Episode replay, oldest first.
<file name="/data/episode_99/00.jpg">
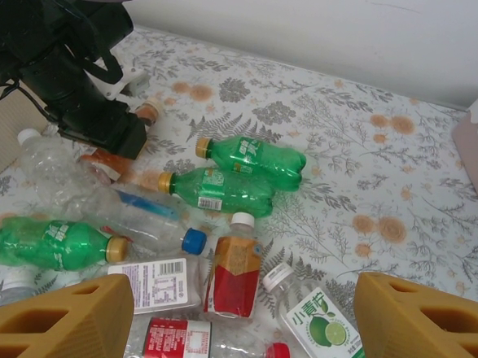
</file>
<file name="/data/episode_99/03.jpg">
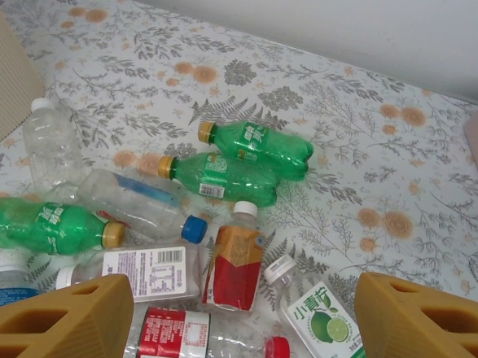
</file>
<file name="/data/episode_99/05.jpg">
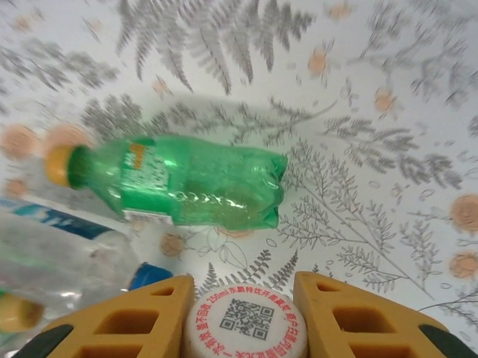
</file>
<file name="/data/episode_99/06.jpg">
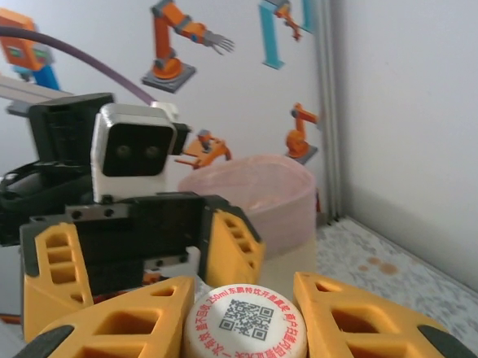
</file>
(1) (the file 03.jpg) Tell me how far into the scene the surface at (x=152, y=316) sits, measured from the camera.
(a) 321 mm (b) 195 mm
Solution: a
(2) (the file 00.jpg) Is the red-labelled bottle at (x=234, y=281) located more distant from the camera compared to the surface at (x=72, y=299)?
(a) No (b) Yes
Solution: b
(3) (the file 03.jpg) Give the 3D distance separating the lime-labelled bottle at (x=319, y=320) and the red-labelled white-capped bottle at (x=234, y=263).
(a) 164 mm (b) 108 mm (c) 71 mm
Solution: b
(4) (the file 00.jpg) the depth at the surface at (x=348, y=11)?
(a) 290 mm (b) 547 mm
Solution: b
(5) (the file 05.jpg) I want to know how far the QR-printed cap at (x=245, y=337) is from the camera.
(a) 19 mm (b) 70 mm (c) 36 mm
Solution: b
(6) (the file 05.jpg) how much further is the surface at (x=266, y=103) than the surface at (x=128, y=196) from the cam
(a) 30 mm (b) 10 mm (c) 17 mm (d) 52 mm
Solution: d
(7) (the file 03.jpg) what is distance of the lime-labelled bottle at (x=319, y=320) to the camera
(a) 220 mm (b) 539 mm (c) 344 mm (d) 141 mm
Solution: c
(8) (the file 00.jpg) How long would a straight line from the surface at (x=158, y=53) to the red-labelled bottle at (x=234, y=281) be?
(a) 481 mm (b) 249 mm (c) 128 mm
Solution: a
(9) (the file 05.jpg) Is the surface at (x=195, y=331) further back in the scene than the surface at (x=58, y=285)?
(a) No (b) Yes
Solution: a
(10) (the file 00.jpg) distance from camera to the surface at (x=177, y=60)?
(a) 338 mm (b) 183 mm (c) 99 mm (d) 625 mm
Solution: d
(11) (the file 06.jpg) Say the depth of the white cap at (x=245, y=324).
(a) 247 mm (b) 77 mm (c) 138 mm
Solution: b
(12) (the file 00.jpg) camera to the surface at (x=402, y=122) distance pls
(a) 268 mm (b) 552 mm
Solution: b
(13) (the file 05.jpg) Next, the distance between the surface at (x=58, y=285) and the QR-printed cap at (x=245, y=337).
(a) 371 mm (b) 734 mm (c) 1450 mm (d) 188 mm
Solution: d
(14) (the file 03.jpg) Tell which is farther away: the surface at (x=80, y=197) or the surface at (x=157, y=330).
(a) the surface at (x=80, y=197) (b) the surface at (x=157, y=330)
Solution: a
